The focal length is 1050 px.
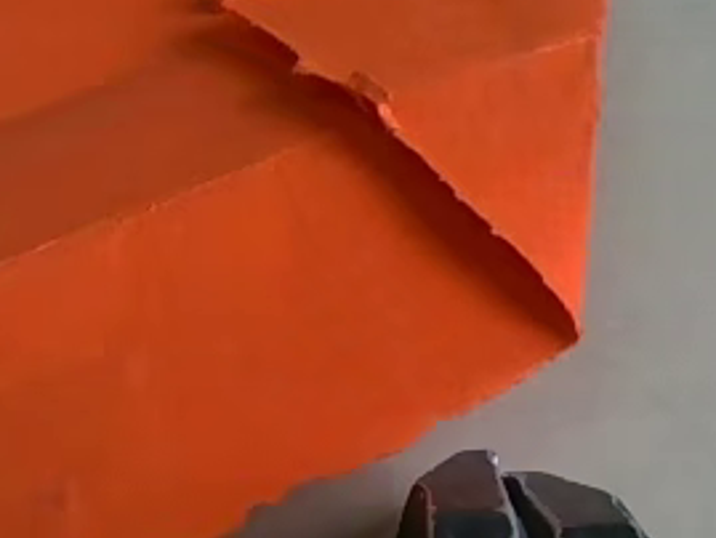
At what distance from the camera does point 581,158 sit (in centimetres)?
12.7

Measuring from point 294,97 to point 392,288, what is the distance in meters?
0.030

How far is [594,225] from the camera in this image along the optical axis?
4.90 inches

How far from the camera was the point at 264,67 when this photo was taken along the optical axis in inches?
5.36

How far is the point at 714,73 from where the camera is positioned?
145mm

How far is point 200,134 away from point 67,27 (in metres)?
0.033

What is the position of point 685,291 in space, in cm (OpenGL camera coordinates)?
(3.9, -0.3, -12.2)

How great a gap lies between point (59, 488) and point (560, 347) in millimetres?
54

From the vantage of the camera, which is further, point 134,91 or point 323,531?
point 134,91

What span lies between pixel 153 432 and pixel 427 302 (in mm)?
33

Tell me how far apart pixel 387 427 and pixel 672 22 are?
3.22 inches

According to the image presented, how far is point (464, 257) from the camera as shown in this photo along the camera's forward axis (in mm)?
117

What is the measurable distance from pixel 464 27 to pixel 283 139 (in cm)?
3.0

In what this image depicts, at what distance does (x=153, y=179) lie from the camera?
0.120m

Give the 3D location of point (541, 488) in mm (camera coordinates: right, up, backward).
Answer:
(15, -18, -85)

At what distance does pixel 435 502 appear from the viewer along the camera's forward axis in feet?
0.260

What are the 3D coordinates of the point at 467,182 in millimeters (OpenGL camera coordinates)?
(13, 10, -120)

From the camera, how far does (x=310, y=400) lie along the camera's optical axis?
0.346 feet

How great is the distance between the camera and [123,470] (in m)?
0.099
